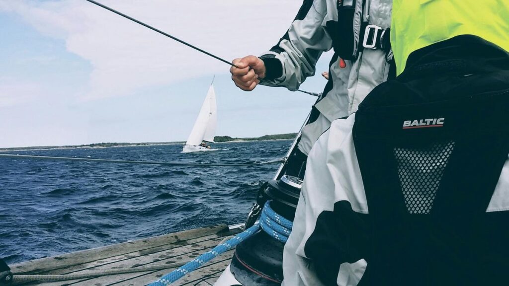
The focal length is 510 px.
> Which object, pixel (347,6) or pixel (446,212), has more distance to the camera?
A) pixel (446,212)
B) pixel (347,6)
B
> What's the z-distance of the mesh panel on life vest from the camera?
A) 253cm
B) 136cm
B
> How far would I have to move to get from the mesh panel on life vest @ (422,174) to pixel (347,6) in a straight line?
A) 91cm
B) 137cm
A
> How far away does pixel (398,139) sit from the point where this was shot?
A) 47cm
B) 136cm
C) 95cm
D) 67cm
B
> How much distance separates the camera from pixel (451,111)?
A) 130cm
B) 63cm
A
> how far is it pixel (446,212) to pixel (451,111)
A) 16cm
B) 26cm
B
